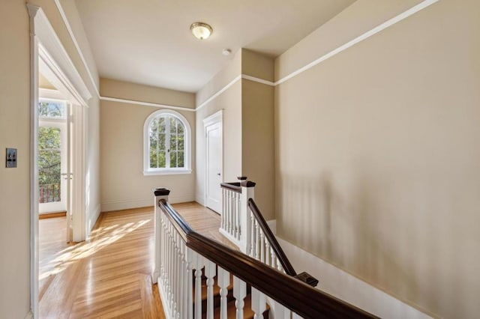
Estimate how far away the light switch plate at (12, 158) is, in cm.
113.3
